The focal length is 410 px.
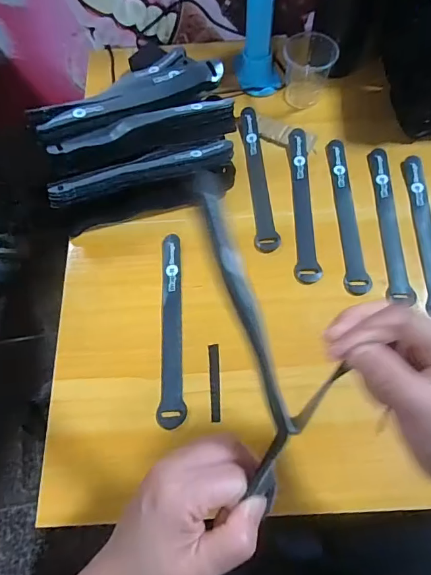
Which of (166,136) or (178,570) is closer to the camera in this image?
(178,570)

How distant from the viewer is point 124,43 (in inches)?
26.29

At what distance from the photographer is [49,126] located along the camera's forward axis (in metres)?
0.413

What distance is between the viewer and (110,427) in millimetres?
368

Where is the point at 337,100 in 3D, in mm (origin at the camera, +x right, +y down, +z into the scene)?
(169, -258, 560)

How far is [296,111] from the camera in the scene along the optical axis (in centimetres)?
55.9

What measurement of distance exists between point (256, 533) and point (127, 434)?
177mm

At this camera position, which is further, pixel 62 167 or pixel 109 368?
pixel 62 167

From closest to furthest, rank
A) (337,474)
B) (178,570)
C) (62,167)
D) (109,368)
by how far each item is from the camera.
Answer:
(178,570)
(337,474)
(109,368)
(62,167)

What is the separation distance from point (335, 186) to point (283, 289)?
0.156 meters

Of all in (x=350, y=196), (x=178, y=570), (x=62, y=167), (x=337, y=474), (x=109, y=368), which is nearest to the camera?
(x=178, y=570)

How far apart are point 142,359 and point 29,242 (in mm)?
855

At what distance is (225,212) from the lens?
0.477 metres

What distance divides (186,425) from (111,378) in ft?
0.285

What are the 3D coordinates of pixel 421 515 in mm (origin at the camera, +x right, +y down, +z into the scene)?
(157, 173, 308)

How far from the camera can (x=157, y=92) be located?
0.455 meters

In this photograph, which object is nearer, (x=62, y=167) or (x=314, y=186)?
(x=62, y=167)

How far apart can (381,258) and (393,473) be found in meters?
0.219

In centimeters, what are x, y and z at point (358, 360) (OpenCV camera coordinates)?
(7.4, 3.8, 20.9)

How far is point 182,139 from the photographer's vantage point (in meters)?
0.471

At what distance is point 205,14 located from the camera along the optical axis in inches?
24.65

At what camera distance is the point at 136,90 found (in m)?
0.455

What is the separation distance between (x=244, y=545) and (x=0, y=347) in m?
0.968
